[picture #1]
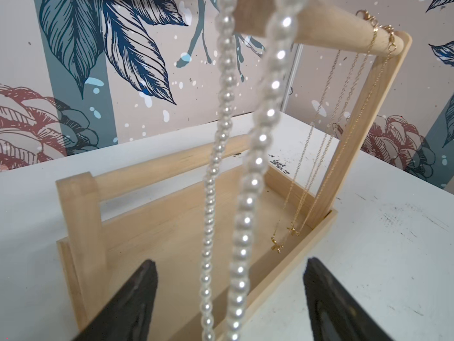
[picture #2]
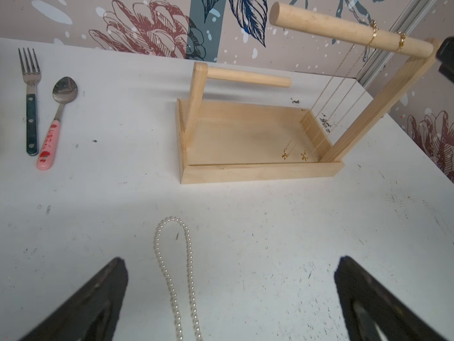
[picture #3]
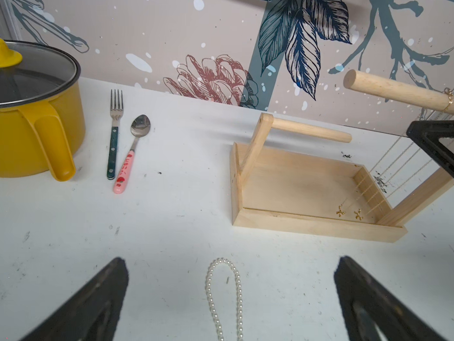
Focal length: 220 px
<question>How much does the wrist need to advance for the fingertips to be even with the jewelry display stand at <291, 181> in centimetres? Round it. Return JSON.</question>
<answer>{"estimate_cm": 30}</answer>
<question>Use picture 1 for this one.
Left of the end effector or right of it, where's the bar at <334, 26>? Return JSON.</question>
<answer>{"estimate": "right"}</answer>
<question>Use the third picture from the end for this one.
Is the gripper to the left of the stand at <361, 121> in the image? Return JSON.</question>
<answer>{"estimate": true}</answer>
